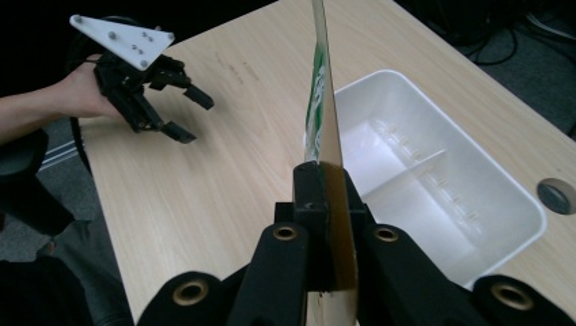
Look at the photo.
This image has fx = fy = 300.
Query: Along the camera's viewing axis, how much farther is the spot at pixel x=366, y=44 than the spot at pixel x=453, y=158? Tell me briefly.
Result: 17.5 centimeters more distance.
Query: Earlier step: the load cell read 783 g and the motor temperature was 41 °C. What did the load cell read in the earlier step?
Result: 783 g
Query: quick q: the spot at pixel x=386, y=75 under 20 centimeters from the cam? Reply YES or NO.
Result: NO
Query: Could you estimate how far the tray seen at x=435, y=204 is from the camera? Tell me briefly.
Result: Roughly 36.8 centimeters from the viewpoint.
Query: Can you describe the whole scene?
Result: A light wood-effect table fills most of the view, with a white plastic container split into compartments on its right side. In front of the camera, a black gripper holds a thin, flat item seen edge-on, with some green and white on one side. At the upper left, a person's arm reaches in with a black mechanical hand that has a white plate on top, and cables and dark carpet are visible around the table.
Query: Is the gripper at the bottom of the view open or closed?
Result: Closed on a thin object
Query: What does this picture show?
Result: A black gripper holds a thin, flat item upright over a wooden table, with a white divided container on the right and a person's hand with a black fingered device on the left.
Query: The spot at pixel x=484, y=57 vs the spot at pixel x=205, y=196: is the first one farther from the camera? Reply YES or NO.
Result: YES
